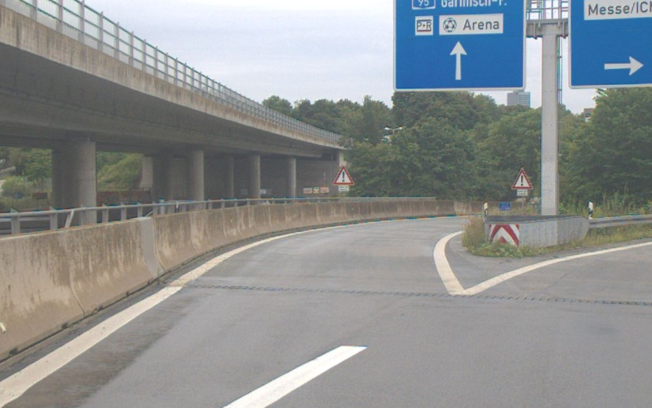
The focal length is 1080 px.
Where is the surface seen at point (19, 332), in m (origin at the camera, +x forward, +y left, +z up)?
(10.13, 2.86, -1.14)

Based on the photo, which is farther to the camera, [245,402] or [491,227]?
[491,227]

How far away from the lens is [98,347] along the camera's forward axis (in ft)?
37.1

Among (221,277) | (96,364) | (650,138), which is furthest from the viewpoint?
(650,138)

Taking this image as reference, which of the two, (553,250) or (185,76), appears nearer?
(553,250)

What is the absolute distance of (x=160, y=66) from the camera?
3995cm

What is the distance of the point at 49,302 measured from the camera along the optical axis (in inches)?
458

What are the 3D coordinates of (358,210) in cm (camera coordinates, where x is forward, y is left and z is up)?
(5778, -175, -33)

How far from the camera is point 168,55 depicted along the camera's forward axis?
42124mm

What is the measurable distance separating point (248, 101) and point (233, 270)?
50.3m

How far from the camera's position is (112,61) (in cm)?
3078

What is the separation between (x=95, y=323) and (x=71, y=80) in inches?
788

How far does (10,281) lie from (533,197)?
4808 centimetres

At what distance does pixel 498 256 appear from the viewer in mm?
29745

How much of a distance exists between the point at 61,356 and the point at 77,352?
1.37 feet

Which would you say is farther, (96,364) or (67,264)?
(67,264)

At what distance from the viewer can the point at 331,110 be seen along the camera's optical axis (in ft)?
129

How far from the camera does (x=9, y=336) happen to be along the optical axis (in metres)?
9.74

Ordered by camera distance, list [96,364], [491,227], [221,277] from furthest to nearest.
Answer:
[491,227] > [221,277] > [96,364]

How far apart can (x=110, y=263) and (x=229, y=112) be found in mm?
45576

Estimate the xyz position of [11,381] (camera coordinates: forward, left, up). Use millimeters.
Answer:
(8977, 2601, -1396)

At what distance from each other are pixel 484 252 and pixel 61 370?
2078 centimetres

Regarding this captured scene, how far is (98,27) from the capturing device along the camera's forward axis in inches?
1183
